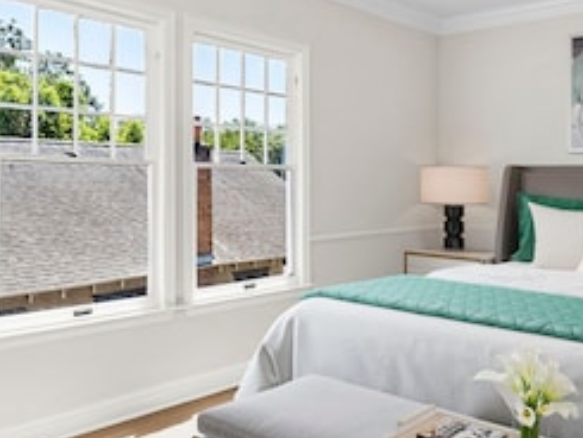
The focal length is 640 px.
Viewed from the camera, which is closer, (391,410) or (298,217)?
(391,410)

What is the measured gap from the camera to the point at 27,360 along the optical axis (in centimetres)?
326

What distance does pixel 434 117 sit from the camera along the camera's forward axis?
17.7ft

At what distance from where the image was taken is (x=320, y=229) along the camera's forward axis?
14.8 ft

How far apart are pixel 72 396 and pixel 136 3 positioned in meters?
2.03

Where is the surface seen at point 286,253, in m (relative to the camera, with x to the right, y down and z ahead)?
(0.01, 0.22, 4.44)

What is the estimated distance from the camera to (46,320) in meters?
3.39

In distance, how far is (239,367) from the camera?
4.08m

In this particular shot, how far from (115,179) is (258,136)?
1002mm

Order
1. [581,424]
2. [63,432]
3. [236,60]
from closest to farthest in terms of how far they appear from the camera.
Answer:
[581,424] → [63,432] → [236,60]

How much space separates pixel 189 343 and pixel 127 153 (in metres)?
1.14

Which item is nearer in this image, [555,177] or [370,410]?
[370,410]

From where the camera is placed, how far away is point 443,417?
2077mm

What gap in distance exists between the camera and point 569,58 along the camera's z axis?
451 centimetres

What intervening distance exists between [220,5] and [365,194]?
175cm

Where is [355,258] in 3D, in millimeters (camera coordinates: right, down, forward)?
(514, 283, 4766)

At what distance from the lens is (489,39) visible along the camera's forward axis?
16.5 feet

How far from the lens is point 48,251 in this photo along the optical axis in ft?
11.1

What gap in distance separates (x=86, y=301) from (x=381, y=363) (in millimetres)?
1704

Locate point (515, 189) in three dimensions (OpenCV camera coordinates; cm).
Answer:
(176, -23, 472)

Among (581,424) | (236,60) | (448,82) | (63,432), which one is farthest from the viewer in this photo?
(448,82)

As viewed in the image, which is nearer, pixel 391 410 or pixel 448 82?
pixel 391 410

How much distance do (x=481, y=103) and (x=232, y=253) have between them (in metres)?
2.48
